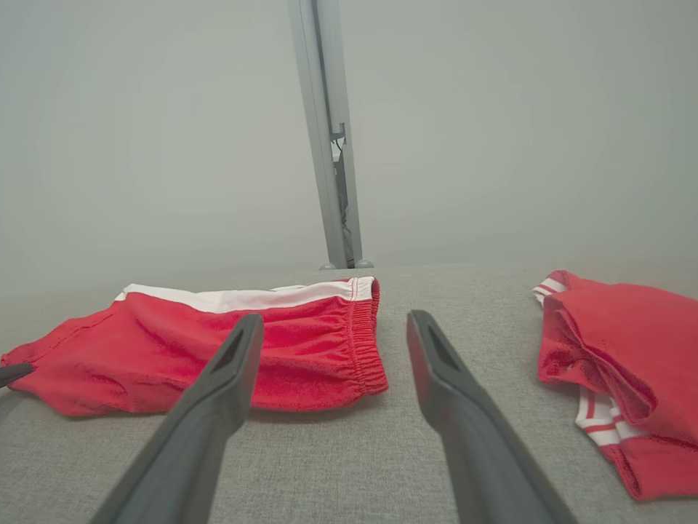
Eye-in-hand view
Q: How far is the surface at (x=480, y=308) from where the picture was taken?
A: around 31.7 centimeters
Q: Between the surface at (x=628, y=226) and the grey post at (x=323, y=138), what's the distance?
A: around 55.5 centimeters
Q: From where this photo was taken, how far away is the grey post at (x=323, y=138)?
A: around 65.6 centimeters
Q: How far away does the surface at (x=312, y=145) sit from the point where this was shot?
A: around 66.0 centimeters
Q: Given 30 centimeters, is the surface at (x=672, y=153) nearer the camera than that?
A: no
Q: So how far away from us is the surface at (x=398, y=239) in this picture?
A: around 70.5 centimeters
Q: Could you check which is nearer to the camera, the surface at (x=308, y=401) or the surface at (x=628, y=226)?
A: the surface at (x=308, y=401)
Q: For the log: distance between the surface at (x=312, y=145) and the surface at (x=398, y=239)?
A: around 23.6 centimeters
